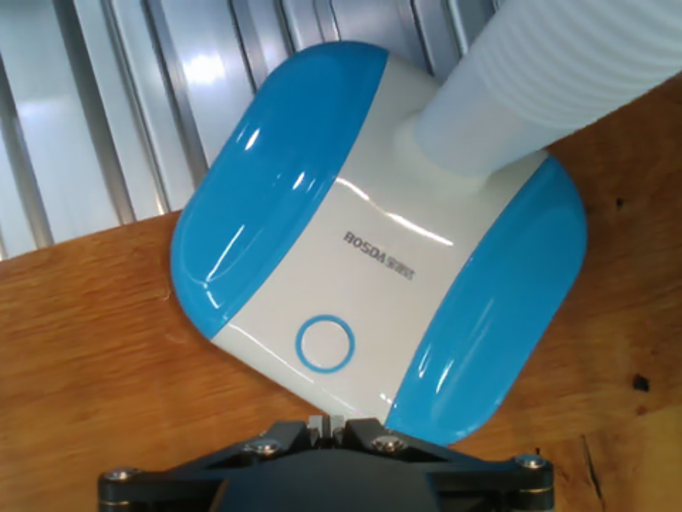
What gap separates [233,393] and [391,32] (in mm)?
183

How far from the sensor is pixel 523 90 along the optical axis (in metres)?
0.14

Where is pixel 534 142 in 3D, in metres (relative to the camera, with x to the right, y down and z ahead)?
(0.052, -0.031, 0.174)

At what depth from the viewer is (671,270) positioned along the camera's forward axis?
0.31 meters

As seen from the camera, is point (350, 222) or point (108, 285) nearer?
point (350, 222)

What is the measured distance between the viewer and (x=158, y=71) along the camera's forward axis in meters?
0.29

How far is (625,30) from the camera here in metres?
0.11

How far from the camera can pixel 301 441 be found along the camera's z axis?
143 millimetres

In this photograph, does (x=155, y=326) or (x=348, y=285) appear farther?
(x=155, y=326)

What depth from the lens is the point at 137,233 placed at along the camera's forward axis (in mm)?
291

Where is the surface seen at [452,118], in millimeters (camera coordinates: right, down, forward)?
(33, -41, 190)

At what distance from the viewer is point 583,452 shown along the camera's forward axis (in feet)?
1.01

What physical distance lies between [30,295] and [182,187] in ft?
0.27

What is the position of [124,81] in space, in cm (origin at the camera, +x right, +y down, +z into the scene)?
(-10.0, -8.0, 29.5)

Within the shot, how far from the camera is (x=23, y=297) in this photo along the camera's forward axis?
0.29m

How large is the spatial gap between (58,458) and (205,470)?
0.20 metres

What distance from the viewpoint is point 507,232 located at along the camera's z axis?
10.72 inches

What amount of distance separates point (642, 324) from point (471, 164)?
0.15 meters

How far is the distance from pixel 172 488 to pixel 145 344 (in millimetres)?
188

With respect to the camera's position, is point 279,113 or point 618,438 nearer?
point 279,113

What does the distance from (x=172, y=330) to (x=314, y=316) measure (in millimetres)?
71

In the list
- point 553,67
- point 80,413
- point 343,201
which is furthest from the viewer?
point 80,413

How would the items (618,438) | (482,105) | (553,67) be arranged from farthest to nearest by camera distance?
1. (618,438)
2. (482,105)
3. (553,67)
